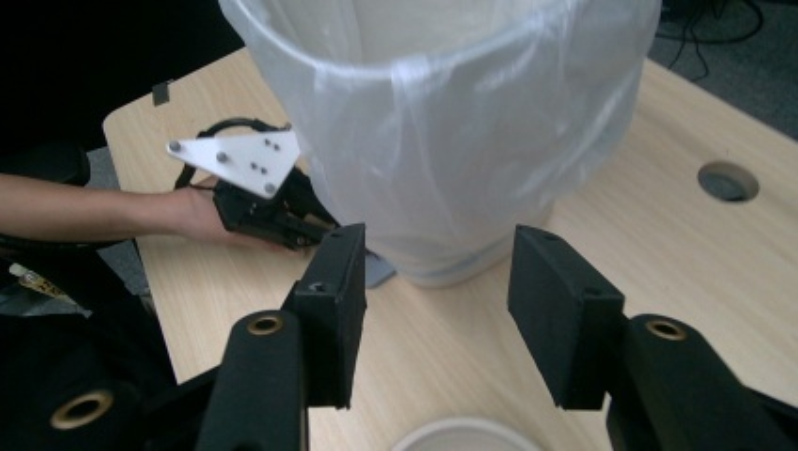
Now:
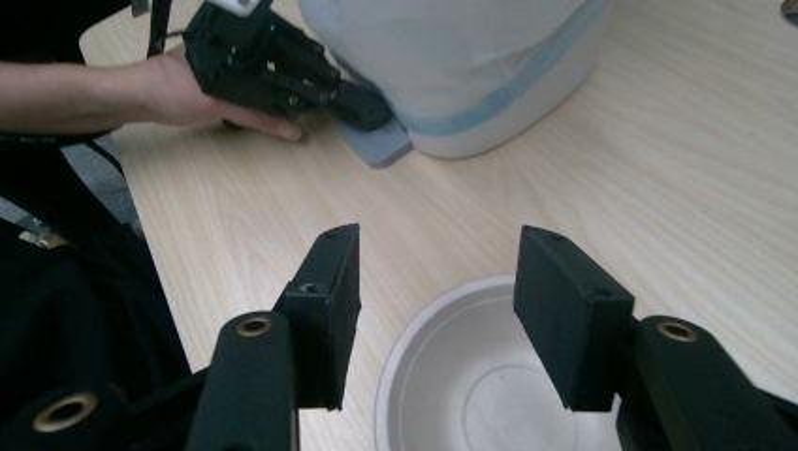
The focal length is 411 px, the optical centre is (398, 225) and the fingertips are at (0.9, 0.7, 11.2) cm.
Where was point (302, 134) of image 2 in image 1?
[305, 255]
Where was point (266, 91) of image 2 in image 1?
[279, 232]
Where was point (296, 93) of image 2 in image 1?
[303, 233]
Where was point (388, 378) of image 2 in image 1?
out of view
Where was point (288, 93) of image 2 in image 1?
[297, 234]
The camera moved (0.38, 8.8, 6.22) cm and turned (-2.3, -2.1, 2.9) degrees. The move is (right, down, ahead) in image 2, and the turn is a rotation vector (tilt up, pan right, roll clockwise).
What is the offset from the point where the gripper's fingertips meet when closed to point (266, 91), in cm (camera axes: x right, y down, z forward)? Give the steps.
In image 1: (279, 232)
Lens distortion: small
Corrected for the turn = (279, 232) rotated by (2.3, 2.1, -2.9) degrees = (295, 221)
Shift in y = 221 - 91 = 130 px
Pixels from centre = 221 - 225 = -4 px
Depth = (focal length * move down - pixels from centre * move ahead) / shift = (411 * 8.8 - (-4) * 6.22) / 130 = (3616.8 - (-24.88)) / 130 = 3641.68 / 130 = 28.0 cm
Right of the camera = (x - centre x) * depth / focal length = (266 - 398) * 28.0 / 411 = -9.0 cm
Down from the camera = (y - centre y) * depth / focal length = (91 - 225) * 28.0 / 411 = -9.1 cm
Offset = (right, down, depth) - fingertips = (-9.0, -9.1, 28.0) - (0.9, 0.7, 11.2) = (-9.9, -9.8, 16.8) cm
Would the fingertips close on that exact spot? no
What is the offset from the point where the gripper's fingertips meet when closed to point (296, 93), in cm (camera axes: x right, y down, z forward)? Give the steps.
In image 1: (303, 233)
Lens distortion: small
Corrected for the turn = (303, 233) rotated by (2.3, 2.1, -2.9) degrees = (319, 221)
Shift in y = 221 - 93 = 128 px
Pixels from centre = 221 - 225 = -4 px
Depth = (focal length * move down - pixels from centre * move ahead) / shift = (411 * 8.8 - (-4) * 6.22) / 128 = (3616.8 - (-24.88)) / 128 = 3641.68 / 128 = 28.5 cm
Right of the camera = (x - centre x) * depth / focal length = (296 - 398) * 28.5 / 411 = -7.1 cm
Down from the camera = (y - centre y) * depth / focal length = (93 - 225) * 28.5 / 411 = -9.2 cm
Offset = (right, down, depth) - fingertips = (-7.1, -9.2, 28.5) - (0.9, 0.7, 11.2) = (-8.0, -9.9, 17.3) cm
Would the fingertips close on that exact spot? no
